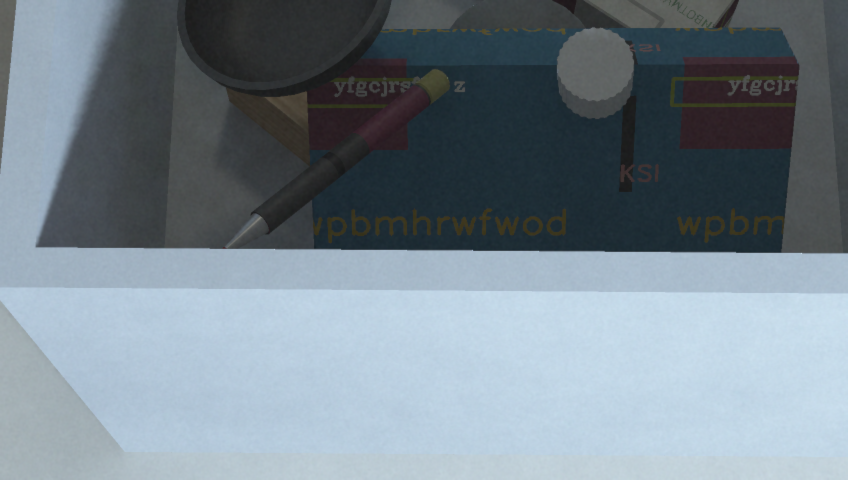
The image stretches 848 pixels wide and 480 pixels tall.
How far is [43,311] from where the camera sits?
0.465m

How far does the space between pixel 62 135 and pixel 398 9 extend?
0.259 metres

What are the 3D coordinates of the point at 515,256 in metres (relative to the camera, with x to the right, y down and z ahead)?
(0.025, 0.004, 0.447)

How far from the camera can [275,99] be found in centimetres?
65.3

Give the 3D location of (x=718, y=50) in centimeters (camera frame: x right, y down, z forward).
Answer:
(10.6, -6.8, 59.8)

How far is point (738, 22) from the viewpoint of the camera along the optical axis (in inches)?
27.96

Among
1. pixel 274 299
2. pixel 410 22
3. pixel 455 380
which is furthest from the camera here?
pixel 410 22

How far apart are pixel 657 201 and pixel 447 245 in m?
0.080

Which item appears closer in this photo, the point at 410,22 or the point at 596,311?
the point at 596,311

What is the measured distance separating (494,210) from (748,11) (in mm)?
174

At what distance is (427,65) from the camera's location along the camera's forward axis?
58.8cm

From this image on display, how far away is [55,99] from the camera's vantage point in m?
0.471

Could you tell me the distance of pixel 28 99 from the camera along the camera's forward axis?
0.461 meters

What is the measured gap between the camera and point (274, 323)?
475mm

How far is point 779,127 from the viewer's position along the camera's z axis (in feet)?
1.956

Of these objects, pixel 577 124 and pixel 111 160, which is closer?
pixel 111 160

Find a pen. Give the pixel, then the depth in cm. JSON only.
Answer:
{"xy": [340, 159], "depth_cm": 55.7}

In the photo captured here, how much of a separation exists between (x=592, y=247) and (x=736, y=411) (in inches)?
3.32
